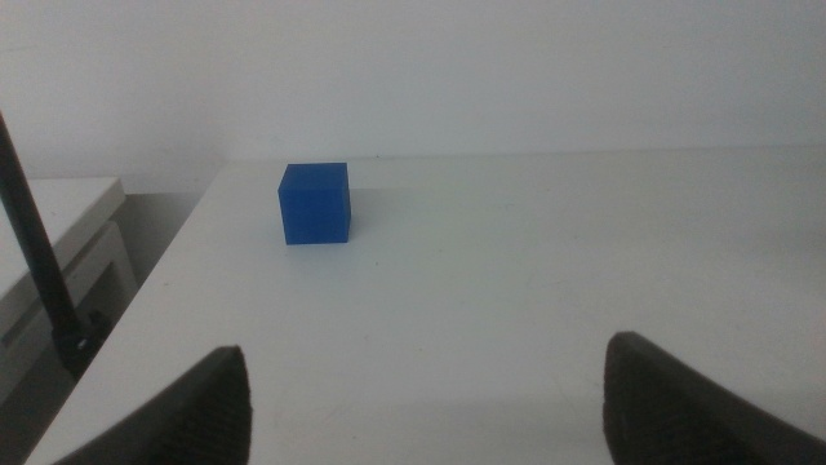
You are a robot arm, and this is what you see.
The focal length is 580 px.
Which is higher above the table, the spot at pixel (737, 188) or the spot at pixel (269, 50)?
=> the spot at pixel (269, 50)
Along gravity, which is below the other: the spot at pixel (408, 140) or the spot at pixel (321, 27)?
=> the spot at pixel (408, 140)
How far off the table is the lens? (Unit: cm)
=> about 25.0 centimeters
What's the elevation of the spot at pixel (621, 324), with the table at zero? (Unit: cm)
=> about 0.0 centimeters
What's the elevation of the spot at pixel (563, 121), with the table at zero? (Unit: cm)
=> about 3.6 centimeters
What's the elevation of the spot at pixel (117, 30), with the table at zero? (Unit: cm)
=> about 14.6 centimeters
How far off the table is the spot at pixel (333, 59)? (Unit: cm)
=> about 11.0 centimeters
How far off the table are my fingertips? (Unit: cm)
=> about 16.6 centimeters
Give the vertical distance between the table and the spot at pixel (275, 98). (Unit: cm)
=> about 7.1 centimeters
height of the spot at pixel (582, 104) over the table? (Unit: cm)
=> about 5.3 centimeters
